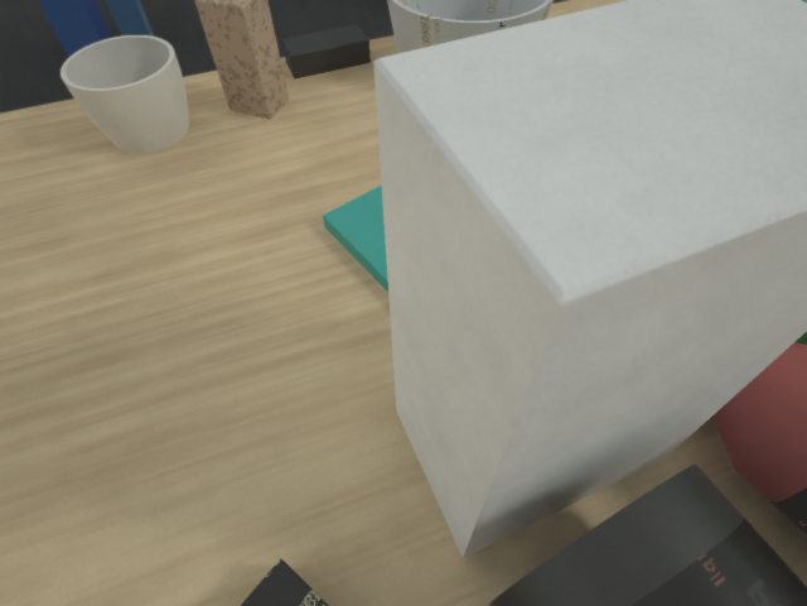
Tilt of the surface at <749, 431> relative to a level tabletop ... 77°
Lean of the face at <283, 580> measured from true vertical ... 90°
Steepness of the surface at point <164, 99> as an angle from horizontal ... 84°
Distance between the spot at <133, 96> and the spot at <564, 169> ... 27.3 centimetres
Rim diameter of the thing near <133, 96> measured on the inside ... 5.5 centimetres
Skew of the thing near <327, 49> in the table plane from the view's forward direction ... 70°
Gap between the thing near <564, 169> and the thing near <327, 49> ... 25.1 centimetres
